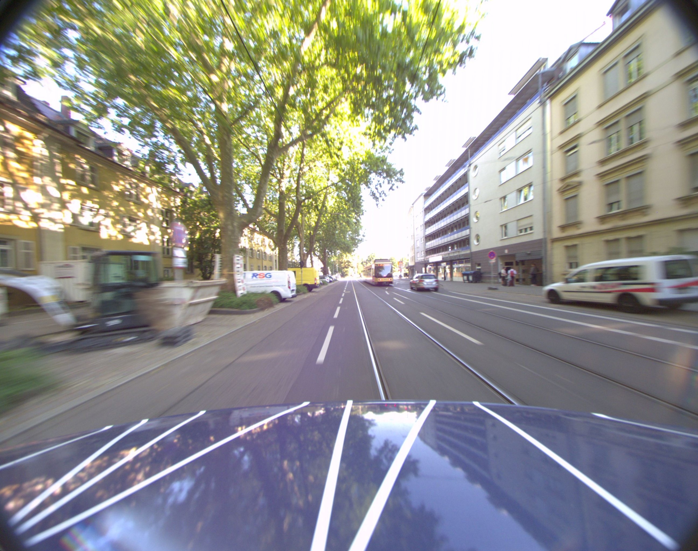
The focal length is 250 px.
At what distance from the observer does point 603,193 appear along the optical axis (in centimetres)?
1485

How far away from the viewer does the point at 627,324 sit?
22.2 feet

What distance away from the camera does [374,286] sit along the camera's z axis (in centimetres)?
2881

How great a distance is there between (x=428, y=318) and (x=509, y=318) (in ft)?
8.19

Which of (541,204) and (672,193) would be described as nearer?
(672,193)

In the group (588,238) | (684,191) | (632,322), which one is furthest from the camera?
(588,238)

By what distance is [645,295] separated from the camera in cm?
739

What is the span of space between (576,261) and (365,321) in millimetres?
17668

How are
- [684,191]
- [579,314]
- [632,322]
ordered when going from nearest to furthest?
[632,322] < [579,314] < [684,191]

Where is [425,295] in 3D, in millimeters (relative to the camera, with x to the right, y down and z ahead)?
(5138, 1154, 16695)

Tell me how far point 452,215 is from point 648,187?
24.4 metres

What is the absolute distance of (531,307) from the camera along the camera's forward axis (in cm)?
1031

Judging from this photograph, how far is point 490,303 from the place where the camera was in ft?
37.8

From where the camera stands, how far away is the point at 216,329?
7954 mm

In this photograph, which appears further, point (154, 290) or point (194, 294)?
point (194, 294)

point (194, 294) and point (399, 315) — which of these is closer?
point (194, 294)

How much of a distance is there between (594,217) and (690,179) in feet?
14.4

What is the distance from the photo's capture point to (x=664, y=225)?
39.3 ft

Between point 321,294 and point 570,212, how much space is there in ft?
64.3

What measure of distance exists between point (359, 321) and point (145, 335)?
238 inches

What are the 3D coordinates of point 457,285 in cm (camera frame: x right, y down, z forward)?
(1102, 77, 2519)

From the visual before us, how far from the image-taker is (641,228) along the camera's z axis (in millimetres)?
12958

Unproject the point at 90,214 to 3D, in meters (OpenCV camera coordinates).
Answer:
(-17.93, -4.41, 16.93)
